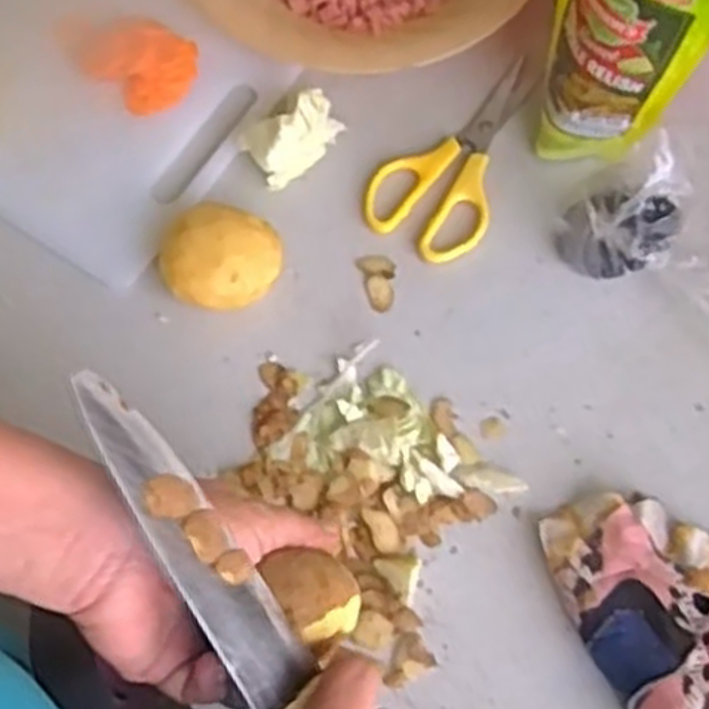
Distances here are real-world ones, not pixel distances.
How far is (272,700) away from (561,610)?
0.18m

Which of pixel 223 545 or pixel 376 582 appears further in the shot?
pixel 376 582

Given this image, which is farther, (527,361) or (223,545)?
(527,361)

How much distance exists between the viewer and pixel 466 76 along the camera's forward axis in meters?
0.62

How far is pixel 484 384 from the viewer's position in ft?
1.82

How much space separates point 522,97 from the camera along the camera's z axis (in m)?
0.62

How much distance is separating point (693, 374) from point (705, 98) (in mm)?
164

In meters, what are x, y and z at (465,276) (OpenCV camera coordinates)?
(0.060, -0.043, 0.575)

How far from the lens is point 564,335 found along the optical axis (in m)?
0.56

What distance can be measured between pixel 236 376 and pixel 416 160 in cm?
16.2

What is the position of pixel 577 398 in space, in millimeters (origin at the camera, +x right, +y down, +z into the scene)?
(115, 22, 552)

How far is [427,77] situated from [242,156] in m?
0.12

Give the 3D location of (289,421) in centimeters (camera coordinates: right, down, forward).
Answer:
(-3.4, 3.4, 54.0)

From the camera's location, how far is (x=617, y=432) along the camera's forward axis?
545mm

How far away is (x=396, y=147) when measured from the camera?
601 mm

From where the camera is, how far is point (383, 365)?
55.4cm

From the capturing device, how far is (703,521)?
52.9cm

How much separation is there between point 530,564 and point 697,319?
160mm

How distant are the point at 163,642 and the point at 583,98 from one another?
1.125ft

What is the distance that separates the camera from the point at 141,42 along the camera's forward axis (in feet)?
1.94
